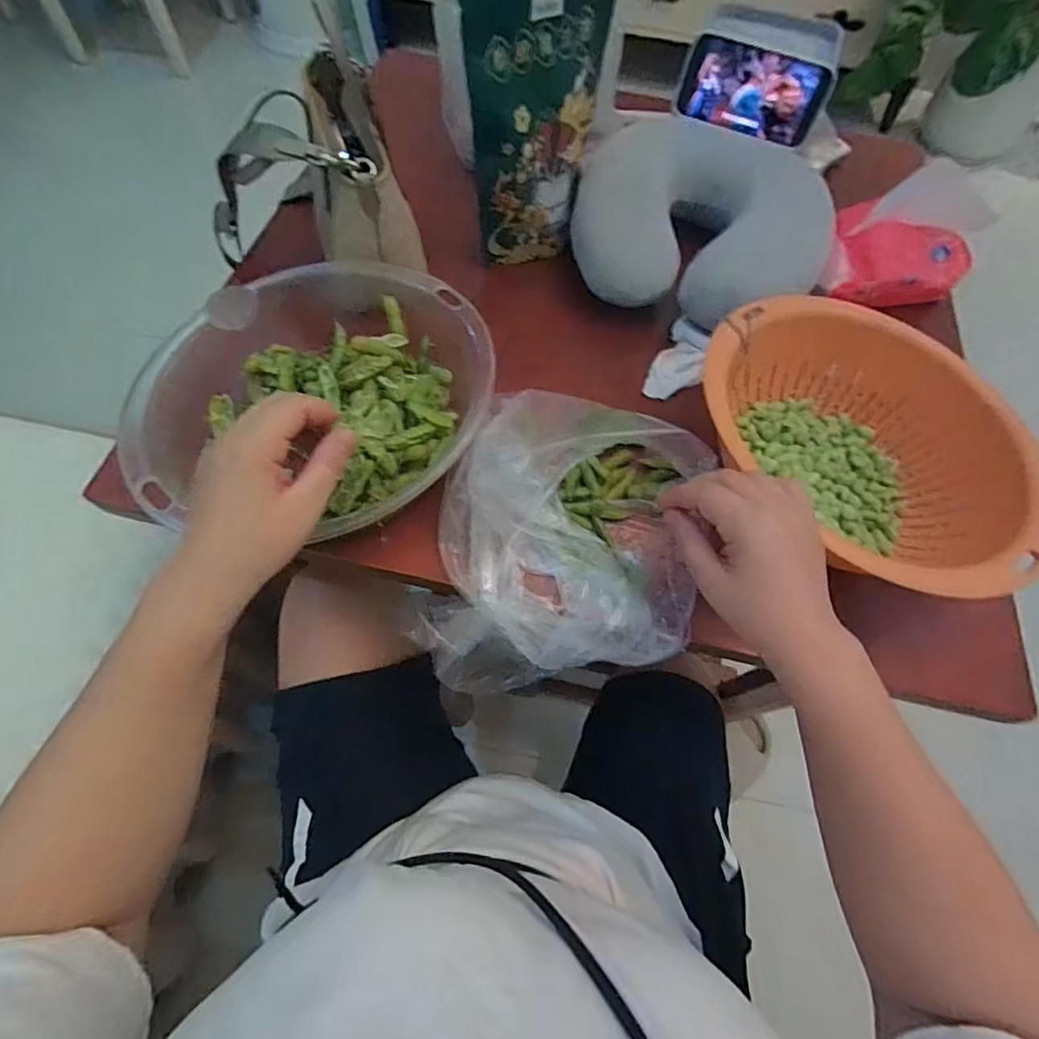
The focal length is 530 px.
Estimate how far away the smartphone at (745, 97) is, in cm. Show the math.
Edges: (684, 68), (821, 110)
Physical size across the view: about 14.9 cm
Size in the image = sqrt((821 - 684)^2 + (110 - 68)^2) = 143 px
Depth = focal length * physical size / size in the image = 530 * 14.9 / 143 = 55.2 cm
